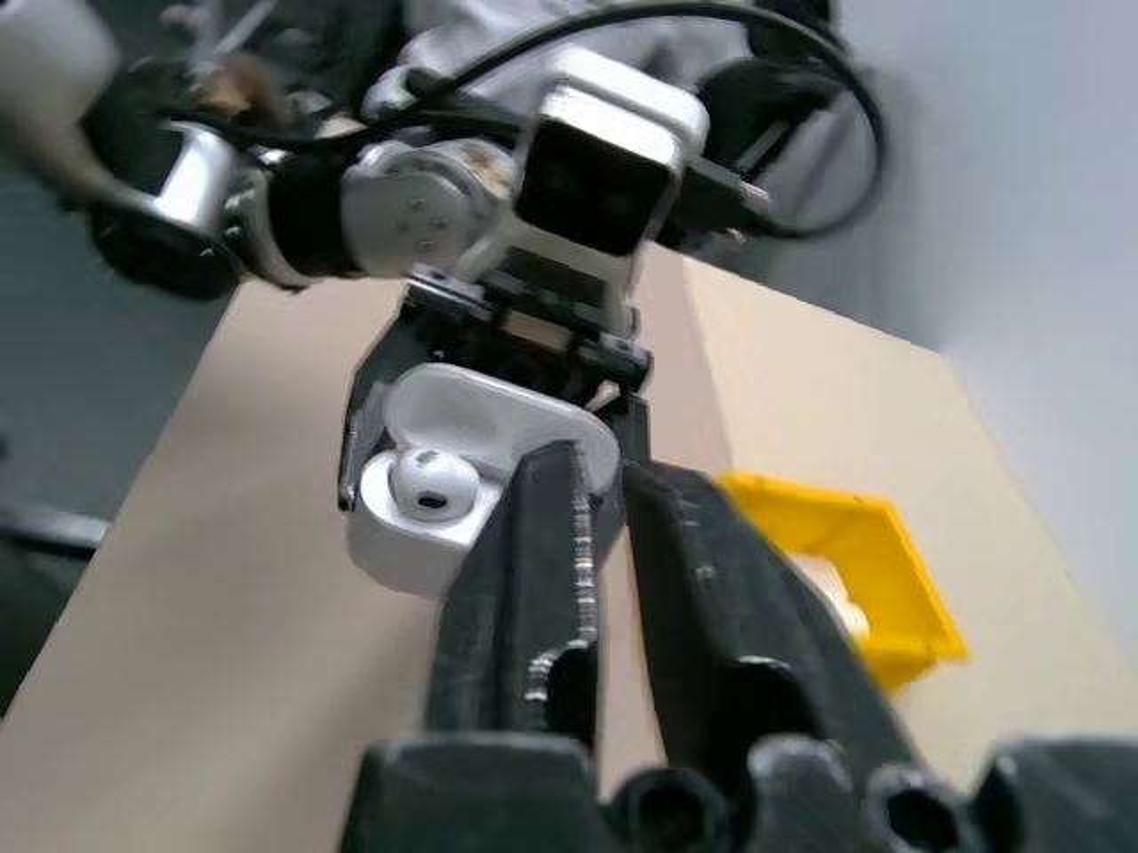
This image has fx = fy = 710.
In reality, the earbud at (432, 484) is 19 mm wide.
